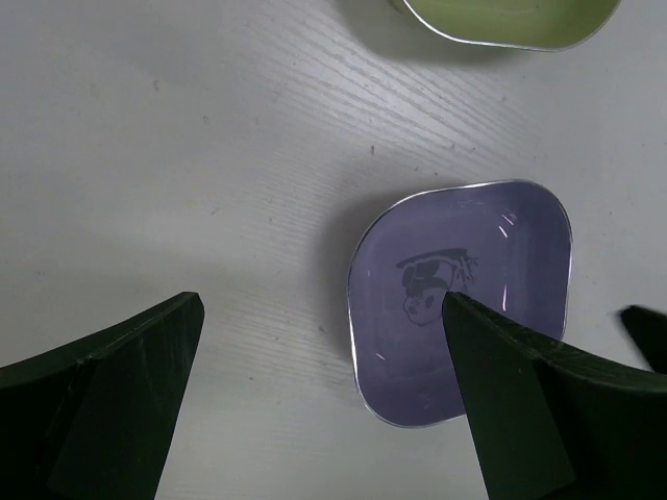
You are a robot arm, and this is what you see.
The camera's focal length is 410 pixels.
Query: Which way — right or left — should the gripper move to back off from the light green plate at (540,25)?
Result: left
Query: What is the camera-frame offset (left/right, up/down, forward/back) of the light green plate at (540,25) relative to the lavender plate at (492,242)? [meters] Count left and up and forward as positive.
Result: (-0.016, +0.123, -0.032)
